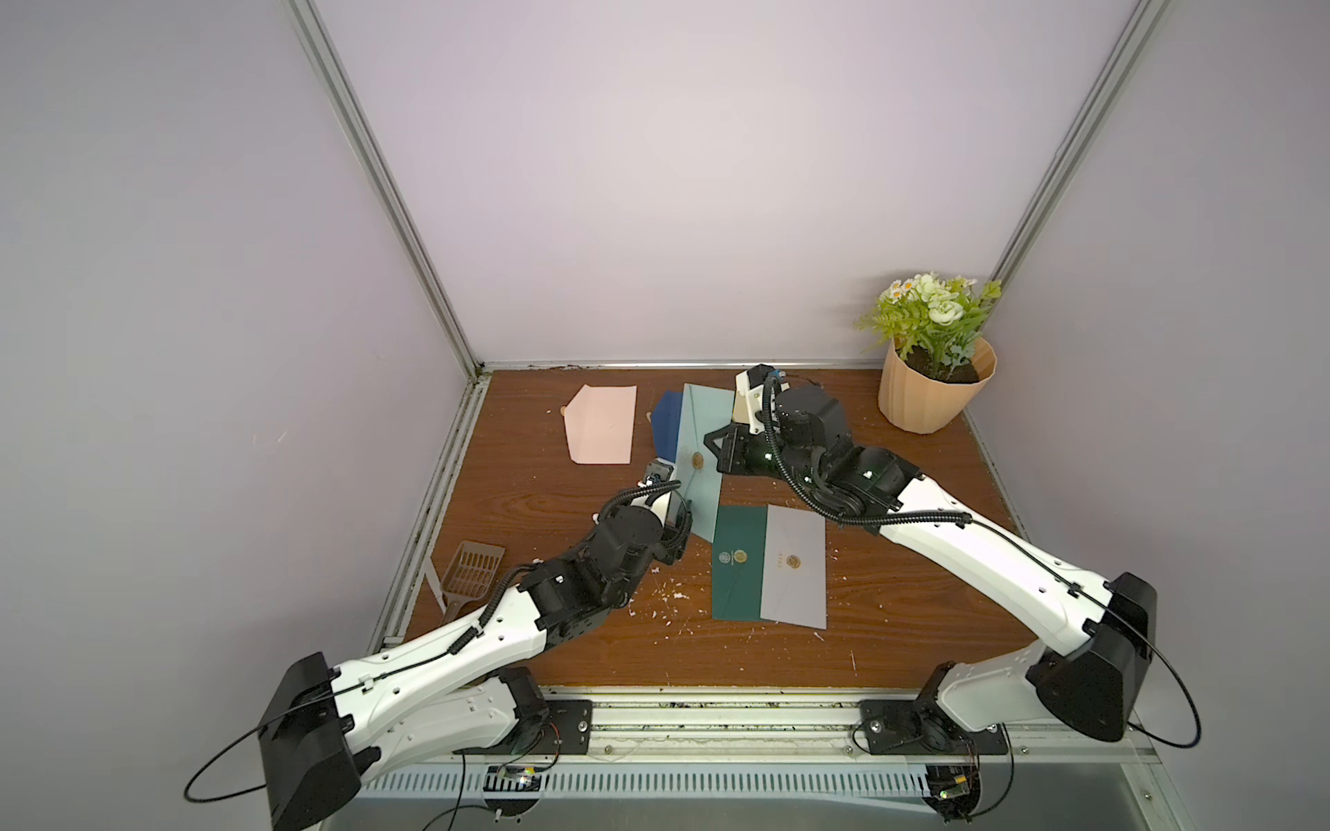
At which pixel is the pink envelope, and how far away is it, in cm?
(600, 420), 112.9 cm
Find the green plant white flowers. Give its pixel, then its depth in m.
(934, 317), 0.899 m
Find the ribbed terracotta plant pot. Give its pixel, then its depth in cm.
(915, 401), 100.9 cm
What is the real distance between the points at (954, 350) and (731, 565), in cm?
61.9
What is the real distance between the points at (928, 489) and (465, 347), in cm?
106.0
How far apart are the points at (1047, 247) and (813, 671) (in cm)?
87.7
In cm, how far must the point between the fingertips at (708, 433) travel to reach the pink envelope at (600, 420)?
45.7
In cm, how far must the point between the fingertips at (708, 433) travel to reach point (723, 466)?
10.2
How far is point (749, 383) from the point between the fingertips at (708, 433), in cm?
10.5
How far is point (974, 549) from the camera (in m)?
0.461
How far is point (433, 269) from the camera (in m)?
1.057
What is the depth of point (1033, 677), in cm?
47.8
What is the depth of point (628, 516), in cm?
57.1
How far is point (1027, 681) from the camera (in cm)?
48.6
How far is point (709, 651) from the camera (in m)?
0.823
